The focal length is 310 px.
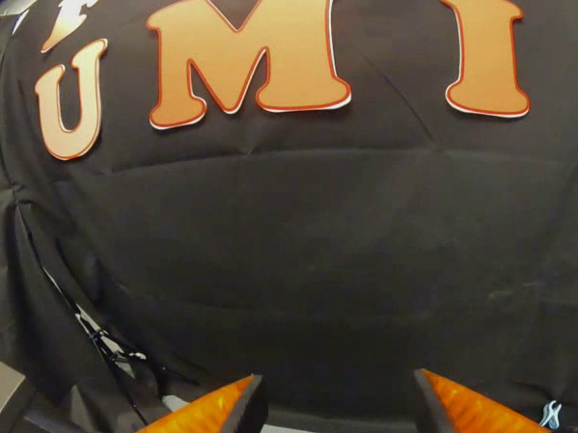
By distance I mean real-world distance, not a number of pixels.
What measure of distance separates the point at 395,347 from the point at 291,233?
1.266ft

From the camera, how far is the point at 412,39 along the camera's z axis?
0.41m

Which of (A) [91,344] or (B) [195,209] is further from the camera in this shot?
(A) [91,344]

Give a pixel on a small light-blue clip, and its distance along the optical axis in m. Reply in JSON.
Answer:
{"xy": [551, 415], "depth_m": 0.542}

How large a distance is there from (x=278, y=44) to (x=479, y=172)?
0.43 metres

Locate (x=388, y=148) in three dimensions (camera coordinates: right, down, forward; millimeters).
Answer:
(161, -135, 489)

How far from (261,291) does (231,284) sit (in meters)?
0.07

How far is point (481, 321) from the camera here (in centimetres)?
54.8

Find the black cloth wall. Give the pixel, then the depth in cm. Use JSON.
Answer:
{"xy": [340, 265], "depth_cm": 58.0}

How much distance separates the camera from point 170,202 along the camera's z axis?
0.61 meters

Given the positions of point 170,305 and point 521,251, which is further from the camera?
point 170,305

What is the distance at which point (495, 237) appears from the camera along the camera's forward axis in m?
0.49

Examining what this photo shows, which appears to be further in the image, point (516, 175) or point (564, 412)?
point (564, 412)

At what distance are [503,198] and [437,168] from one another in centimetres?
14.4

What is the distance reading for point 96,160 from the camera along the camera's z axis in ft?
2.02

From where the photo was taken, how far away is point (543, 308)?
1.633 feet

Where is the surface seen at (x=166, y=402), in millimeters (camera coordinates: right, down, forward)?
(-573, 872, 1020)

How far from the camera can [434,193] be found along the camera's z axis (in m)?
0.49

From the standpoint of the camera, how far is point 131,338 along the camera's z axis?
0.95m
